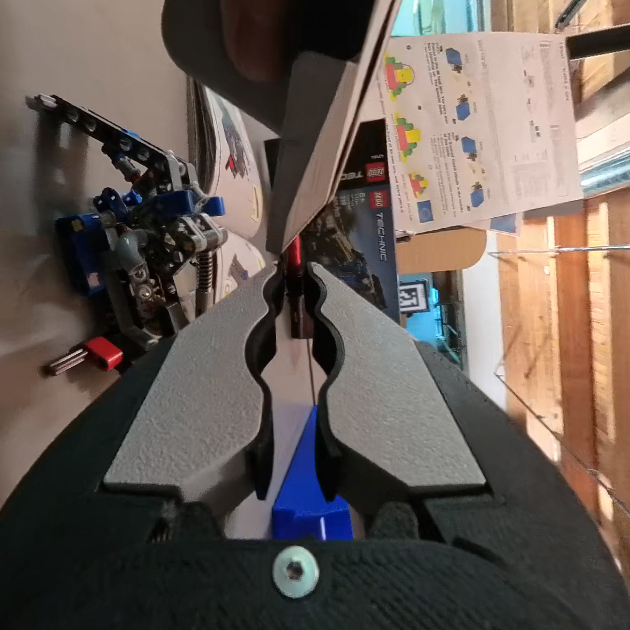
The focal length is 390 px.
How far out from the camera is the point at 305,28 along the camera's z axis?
0.09 metres

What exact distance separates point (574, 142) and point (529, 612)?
33.80 inches

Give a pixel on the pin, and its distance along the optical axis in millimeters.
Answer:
(293, 258), 138 millimeters

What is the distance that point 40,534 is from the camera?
2.20 inches

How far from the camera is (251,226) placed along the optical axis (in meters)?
0.35

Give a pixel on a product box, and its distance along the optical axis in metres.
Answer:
[368,228], 0.463 metres

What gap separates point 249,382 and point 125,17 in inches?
8.91

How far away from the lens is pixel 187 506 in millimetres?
60

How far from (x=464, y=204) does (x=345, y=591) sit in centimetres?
63.6

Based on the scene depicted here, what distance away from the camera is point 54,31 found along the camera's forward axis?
0.15 meters

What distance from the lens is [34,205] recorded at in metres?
0.14

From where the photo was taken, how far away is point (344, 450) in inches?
2.78

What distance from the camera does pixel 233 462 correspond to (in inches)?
2.69

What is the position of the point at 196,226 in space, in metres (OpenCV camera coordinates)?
(-0.048, -0.035, 0.150)

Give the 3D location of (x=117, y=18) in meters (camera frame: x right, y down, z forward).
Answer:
(-0.103, -0.154, 0.190)
